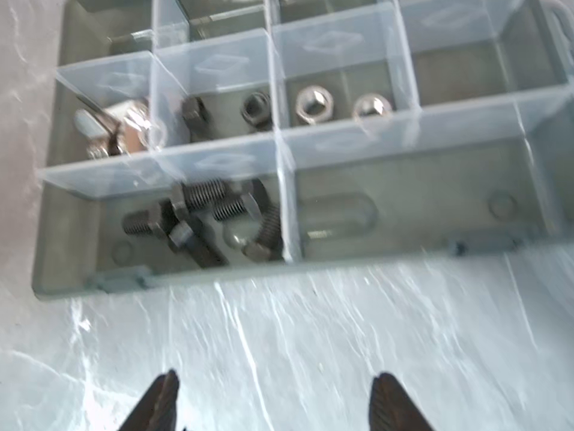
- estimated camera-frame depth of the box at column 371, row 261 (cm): 23
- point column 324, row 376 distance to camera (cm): 24
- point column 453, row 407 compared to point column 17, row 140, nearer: point column 453, row 407
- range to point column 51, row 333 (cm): 27
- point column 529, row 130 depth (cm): 23
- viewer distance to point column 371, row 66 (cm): 27
